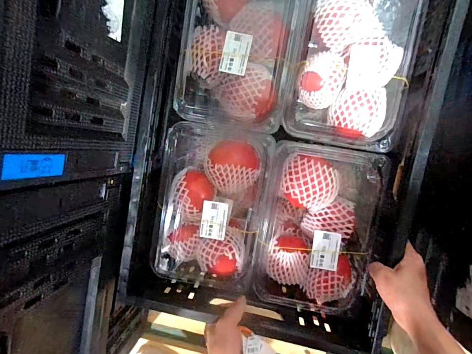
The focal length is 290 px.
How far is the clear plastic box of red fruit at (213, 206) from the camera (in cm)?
50.6
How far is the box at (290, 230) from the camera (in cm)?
49.2
